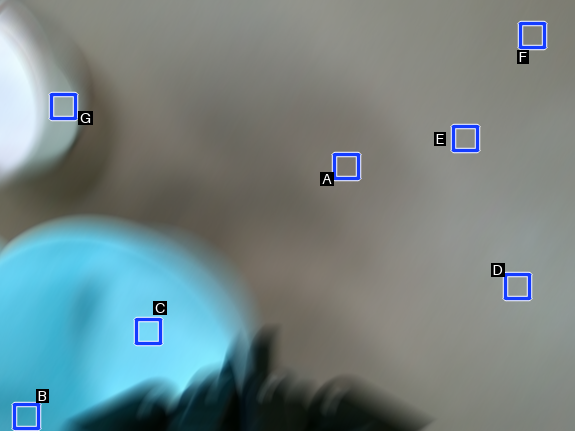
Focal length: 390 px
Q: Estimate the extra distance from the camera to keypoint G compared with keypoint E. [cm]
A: The difference in camera distance, keypoint G minus keypoint E, is 3.9 cm.
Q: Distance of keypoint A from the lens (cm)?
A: Measured from the camera, keypoint A is 24.2 cm away.
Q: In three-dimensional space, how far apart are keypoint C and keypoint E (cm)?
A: Keypoint C and keypoint E are 20.2 cm apart.
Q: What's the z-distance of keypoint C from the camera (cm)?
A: Keypoint C lies at roughly 18.6 cm from the camera.
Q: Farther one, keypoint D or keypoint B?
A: Of keypoint D and keypoint B, the one farther from the camera is keypoint D.
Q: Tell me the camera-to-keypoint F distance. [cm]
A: From the viewpoint of this photo, keypoint F is 21.1 cm away.
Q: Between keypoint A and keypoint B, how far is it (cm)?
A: The estimated distance from keypoint A to keypoint B is 20.4 cm.
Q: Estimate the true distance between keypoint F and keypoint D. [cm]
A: The actual distance between keypoint F and keypoint D is close to 14.0 cm.
